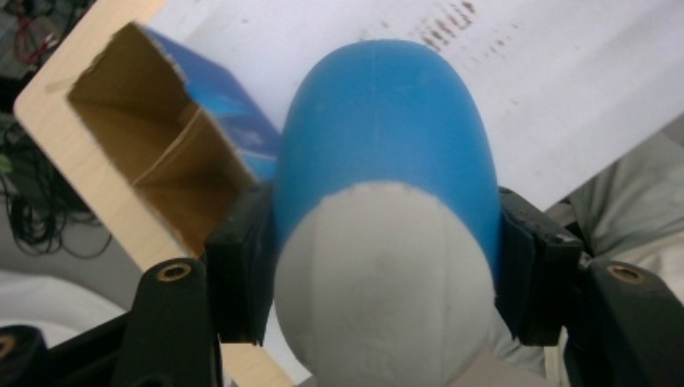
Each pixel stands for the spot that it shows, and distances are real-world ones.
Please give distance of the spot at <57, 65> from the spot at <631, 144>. They're about 75.8 centimeters apart.
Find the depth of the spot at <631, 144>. Its depth is about 38.5 centimeters.
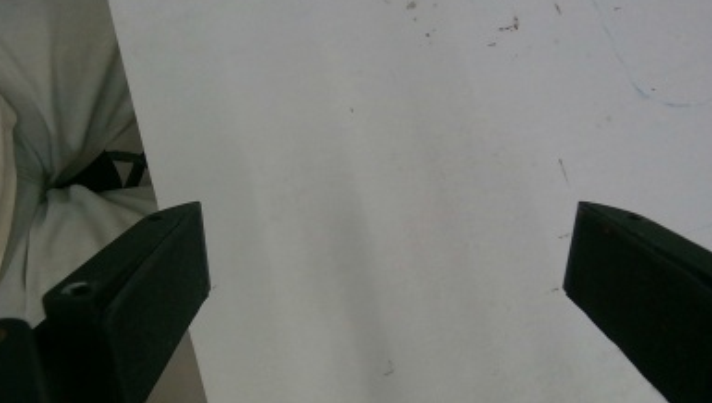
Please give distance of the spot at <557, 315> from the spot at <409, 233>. They're about 9.6 centimeters apart.
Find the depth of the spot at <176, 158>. Its depth is about 23.6 centimeters.
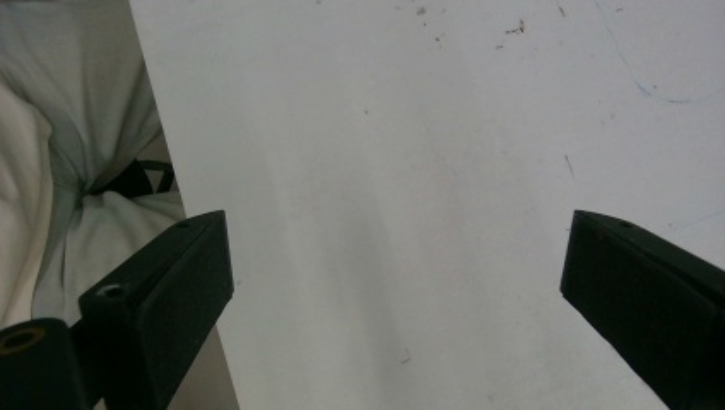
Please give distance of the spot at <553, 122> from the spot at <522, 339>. They're about 13.7 centimeters apart.
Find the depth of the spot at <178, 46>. Its depth is about 24.3 centimeters.
